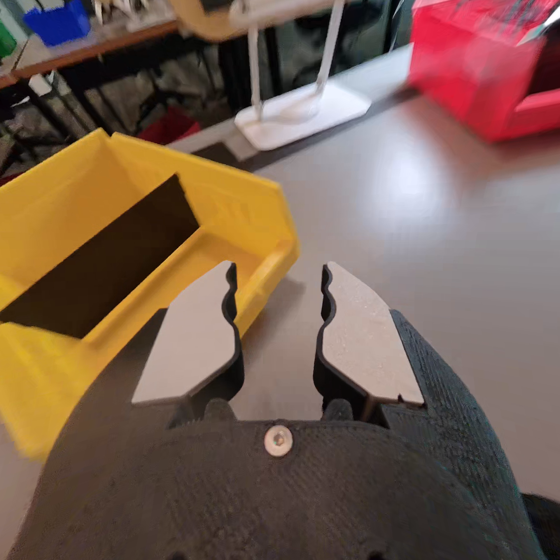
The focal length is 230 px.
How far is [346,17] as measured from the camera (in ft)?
5.315

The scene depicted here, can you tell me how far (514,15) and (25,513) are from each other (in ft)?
2.841

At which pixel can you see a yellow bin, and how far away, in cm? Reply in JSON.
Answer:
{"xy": [243, 212], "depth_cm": 23.2}

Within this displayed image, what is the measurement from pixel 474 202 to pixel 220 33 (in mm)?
372

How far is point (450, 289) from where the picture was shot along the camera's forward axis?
22.6cm

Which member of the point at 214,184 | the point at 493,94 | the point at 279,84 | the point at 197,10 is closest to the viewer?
the point at 214,184

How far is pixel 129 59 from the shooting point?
1.130 metres

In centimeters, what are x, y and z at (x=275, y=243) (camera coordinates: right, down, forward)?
(-0.4, -3.7, 23.8)

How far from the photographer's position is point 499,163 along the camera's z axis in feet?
1.000

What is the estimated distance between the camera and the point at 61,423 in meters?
0.137

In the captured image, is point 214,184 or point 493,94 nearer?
point 214,184

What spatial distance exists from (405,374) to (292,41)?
161.00 inches

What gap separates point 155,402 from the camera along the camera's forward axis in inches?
2.38

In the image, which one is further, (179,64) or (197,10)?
(179,64)

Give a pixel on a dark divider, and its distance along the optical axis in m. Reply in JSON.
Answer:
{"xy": [106, 257], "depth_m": 0.230}

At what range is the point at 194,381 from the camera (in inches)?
2.57

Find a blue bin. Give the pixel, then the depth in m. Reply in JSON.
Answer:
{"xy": [57, 21], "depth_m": 1.048}

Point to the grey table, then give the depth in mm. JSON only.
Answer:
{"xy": [409, 242], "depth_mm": 261}

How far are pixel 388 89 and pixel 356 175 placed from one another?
10.64 inches

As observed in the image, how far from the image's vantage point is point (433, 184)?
30.3cm

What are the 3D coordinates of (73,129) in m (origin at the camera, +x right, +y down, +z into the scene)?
(-2.122, -1.550, 2.412)
